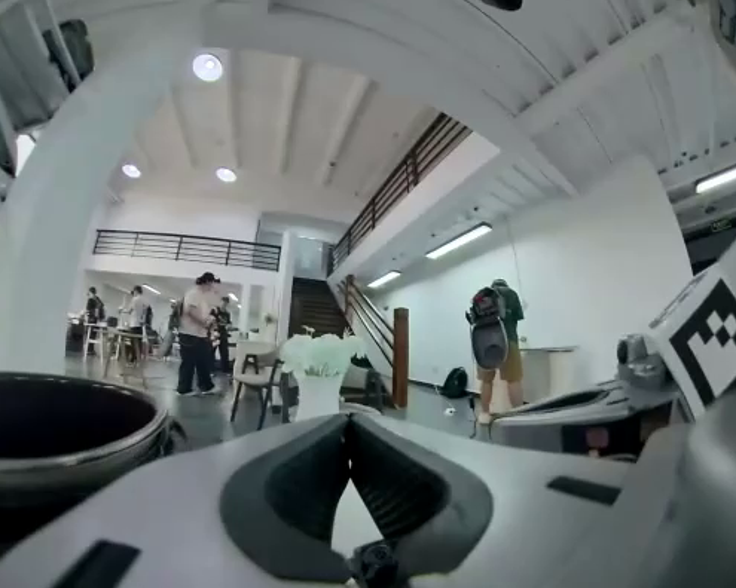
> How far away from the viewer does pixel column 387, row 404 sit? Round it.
2.7 meters
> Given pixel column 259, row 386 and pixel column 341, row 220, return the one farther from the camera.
Pixel column 341, row 220
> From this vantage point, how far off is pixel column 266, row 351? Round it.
2.2 meters
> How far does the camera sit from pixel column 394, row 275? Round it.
4.8 meters
